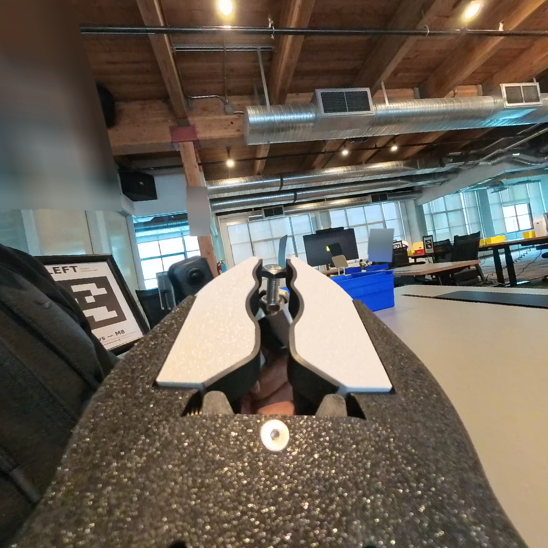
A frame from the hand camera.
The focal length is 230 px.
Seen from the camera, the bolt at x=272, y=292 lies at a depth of 13.7 centimeters.
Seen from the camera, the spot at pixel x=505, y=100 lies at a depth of 313.2 centimeters.
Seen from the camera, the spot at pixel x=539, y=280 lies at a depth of 385.8 centimeters.
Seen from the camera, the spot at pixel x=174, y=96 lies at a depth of 256.3 centimeters.
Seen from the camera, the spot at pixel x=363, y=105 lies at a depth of 271.6 centimeters.
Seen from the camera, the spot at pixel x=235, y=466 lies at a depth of 4.4 centimeters.
